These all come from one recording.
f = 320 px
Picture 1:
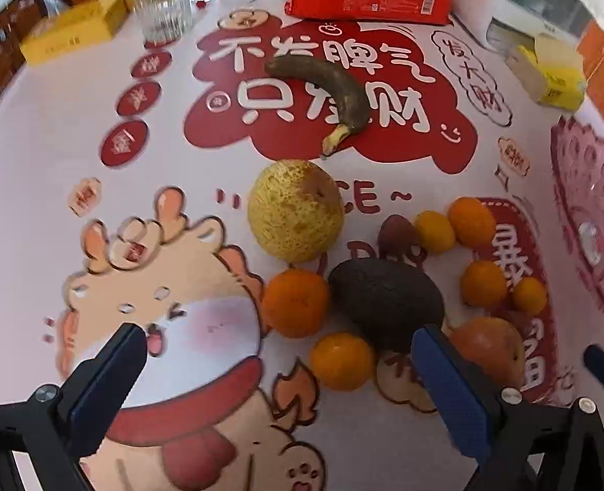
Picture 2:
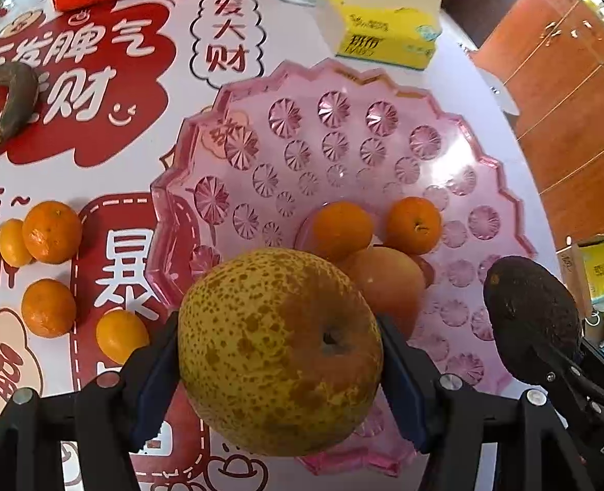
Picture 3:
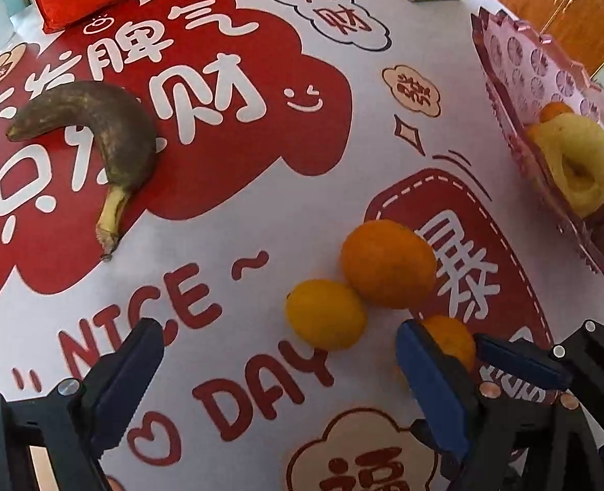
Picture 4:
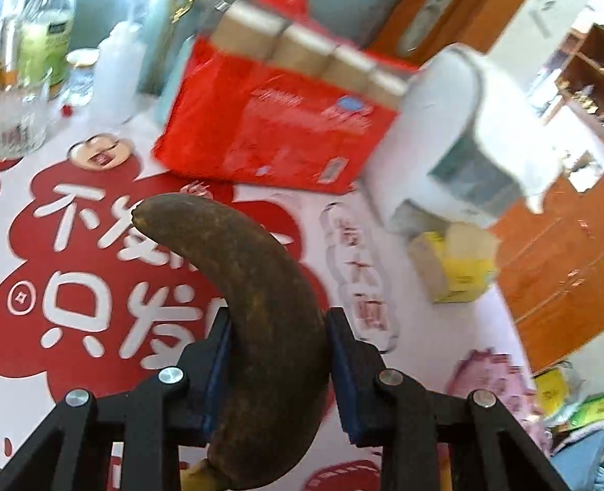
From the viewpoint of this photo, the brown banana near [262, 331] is 9.9 cm away.
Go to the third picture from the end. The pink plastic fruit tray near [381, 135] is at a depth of 24.6 cm.
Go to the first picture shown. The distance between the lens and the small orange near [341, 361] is 18.1 cm.
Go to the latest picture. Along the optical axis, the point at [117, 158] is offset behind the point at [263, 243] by 18.5 cm.
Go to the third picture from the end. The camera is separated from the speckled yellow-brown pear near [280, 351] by 7.6 cm.
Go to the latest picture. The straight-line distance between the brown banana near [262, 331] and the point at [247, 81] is 25.0 cm.
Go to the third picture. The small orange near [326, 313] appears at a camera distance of 13.0 cm.
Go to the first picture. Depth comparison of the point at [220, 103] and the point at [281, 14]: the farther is the point at [281, 14].
